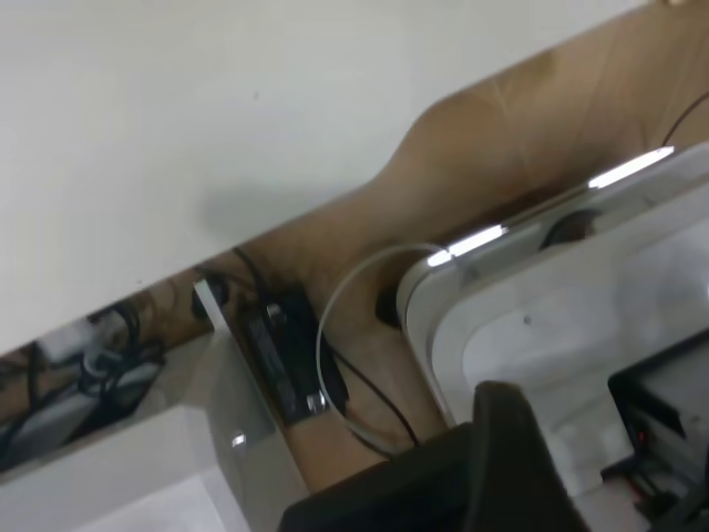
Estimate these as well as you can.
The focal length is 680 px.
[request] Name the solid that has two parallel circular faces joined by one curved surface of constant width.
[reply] A cylinder
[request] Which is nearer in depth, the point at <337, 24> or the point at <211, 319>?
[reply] the point at <337, 24>
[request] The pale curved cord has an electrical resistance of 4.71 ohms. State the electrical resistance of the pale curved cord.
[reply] The pale curved cord has a resistance of 4.71 ohms.
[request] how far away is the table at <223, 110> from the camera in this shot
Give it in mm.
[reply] 375mm
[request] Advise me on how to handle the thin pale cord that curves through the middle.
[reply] Lift gently, without yanking or snagging it
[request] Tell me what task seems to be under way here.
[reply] Unclear; possibly moving over or reaching toward containers
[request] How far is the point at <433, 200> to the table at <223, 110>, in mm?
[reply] 942mm
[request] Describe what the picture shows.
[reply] A blurry, tilted view shows a large white surface, white bin-like containers, a black box and tangled cables over a brown surface, with dark parts at the bottom edge.
